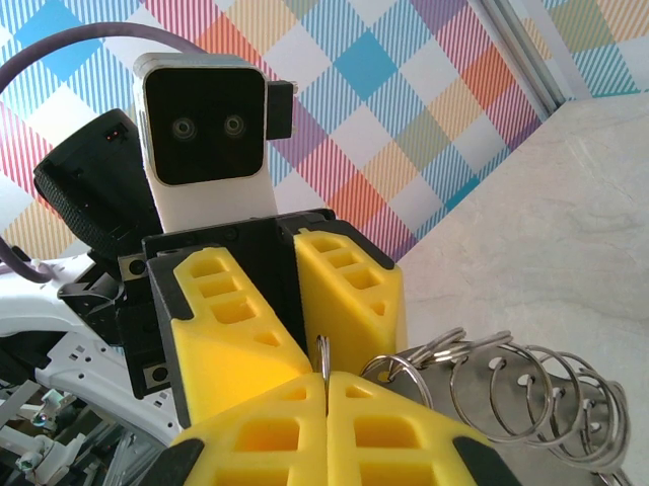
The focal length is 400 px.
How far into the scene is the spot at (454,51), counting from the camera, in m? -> Looks like 0.733 m.
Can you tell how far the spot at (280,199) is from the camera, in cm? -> Depth: 73.5 cm.
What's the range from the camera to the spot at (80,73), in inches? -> It's roughly 24.5 in from the lens.
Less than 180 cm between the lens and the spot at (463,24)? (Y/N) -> Y
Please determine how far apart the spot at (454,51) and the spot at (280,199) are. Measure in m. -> Approximately 0.425 m.
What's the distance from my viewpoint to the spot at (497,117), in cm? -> Close to 78.6 cm.
